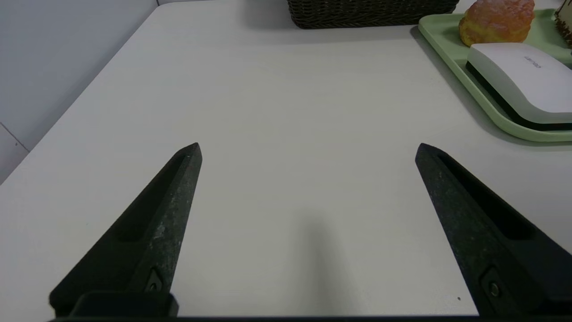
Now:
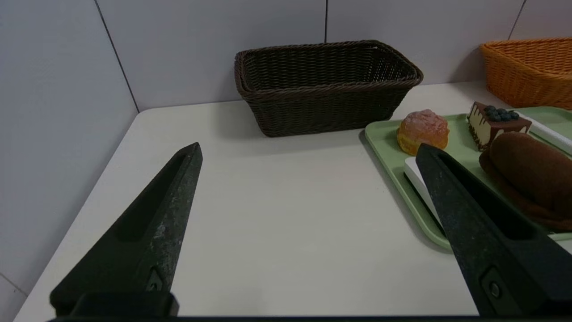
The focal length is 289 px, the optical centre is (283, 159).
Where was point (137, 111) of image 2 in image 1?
[157, 4]
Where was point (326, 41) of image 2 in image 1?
out of view
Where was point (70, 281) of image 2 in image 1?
on the gripper
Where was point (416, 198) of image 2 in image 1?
[483, 90]
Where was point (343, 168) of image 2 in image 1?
[391, 60]
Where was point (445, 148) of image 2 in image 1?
[523, 41]
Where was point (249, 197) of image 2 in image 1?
[278, 82]
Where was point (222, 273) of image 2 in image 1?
[243, 149]
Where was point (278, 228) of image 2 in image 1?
[311, 111]
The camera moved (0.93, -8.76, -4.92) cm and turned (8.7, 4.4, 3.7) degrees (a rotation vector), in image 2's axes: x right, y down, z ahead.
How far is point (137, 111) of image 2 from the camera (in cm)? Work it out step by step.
Match in image 1: (157, 4)
Lens distortion: small
Corrected for the turn = (157, 4) rotated by (-8.7, -4.4, -3.7) degrees = (131, 61)
Parallax in y = 61 - 111 = -50 px
Pixels from centre = 61 - 159 = -98 px
Depth = (focal length * move down - pixels from centre * move ahead) / parallax = (289 * (-8.76) - (-98) * (-4.92)) / (-50) = (-2531.64 - 482.16) / (-50) = -3013.8 / (-50) = 60.3 cm
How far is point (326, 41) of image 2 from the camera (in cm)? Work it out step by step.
Match in image 1: out of view, so can't triangulate
Depth ~ 57.4 cm
